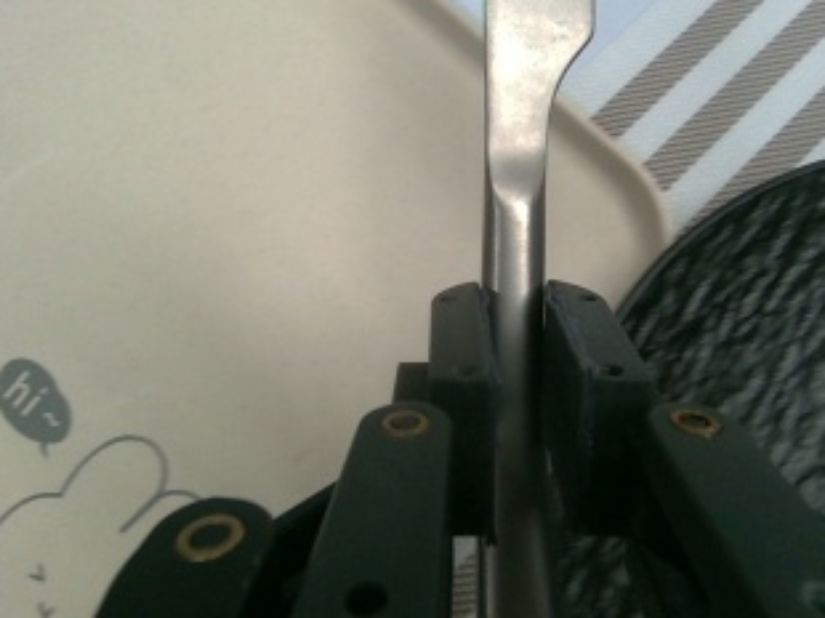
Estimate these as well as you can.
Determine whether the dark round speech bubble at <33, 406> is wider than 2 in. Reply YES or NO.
NO
